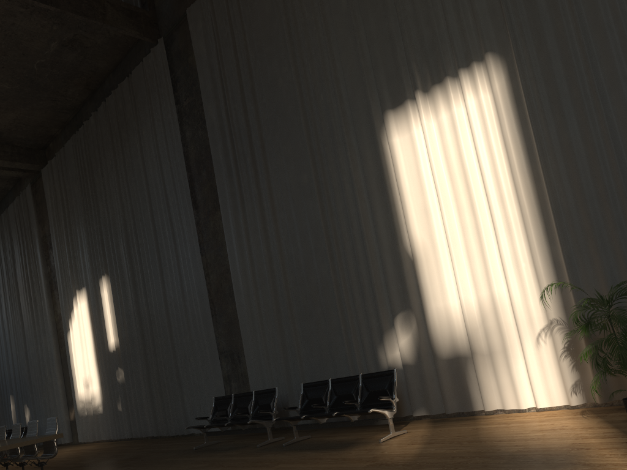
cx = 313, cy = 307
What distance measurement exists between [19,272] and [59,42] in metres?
9.46

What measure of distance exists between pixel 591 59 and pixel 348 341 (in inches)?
192

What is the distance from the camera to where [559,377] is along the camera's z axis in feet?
20.7

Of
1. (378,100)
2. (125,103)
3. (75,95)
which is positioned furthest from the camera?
(75,95)

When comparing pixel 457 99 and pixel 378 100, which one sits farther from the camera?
pixel 378 100

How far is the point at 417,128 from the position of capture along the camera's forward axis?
293 inches

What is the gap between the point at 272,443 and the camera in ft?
27.4

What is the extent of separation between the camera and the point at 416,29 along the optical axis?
7.38 m

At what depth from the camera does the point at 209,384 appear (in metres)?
11.3

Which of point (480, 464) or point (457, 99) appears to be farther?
point (457, 99)

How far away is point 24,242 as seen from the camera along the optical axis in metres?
18.4

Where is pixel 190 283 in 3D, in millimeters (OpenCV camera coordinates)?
(-2651, -518, 11564)

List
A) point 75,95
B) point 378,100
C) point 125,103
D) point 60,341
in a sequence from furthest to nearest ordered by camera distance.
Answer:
point 60,341 > point 75,95 > point 125,103 > point 378,100

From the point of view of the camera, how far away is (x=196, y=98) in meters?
11.3

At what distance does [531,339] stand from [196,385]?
7.37 meters

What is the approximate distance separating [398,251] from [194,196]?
18.4 ft

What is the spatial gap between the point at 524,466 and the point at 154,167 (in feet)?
34.8

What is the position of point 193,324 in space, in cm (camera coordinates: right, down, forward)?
(-256, 36, 1149)

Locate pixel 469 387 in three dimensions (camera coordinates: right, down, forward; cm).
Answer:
(206, 105, 708)

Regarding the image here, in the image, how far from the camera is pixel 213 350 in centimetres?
1113

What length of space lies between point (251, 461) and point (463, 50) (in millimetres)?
5954

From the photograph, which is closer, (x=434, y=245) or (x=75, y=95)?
(x=434, y=245)

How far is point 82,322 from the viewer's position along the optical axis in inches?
609
